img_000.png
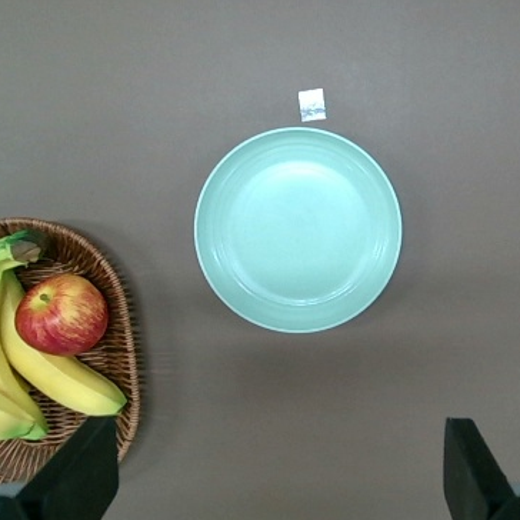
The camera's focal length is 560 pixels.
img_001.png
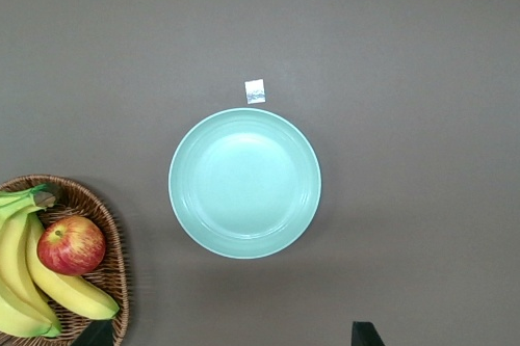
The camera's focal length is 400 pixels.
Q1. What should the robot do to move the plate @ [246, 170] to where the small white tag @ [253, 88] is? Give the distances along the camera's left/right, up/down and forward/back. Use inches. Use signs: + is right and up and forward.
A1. (0.4, 4.4, -0.1)

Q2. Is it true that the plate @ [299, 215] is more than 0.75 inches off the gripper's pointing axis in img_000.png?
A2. Yes.

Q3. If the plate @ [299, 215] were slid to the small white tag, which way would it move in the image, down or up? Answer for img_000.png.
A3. up

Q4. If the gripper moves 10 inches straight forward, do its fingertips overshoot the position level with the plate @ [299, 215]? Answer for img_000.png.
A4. No.

